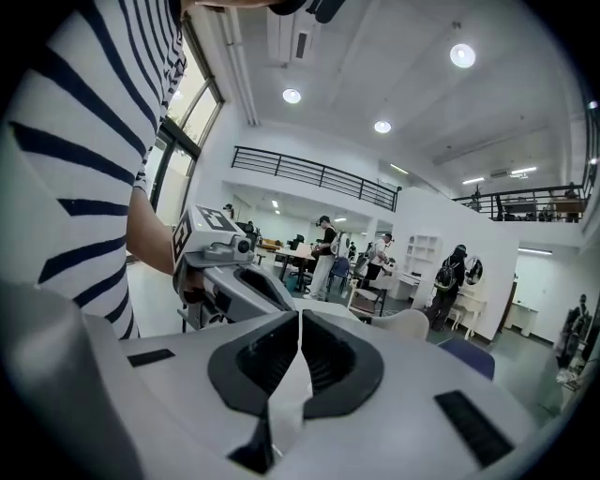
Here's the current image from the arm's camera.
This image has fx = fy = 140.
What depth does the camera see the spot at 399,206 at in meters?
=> Looks like 4.38 m.
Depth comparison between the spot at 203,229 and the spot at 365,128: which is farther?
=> Looks like the spot at 365,128.
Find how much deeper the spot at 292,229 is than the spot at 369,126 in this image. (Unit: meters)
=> That's about 2.46 m.
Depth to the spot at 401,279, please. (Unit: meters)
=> It's roughly 3.37 m from the lens.
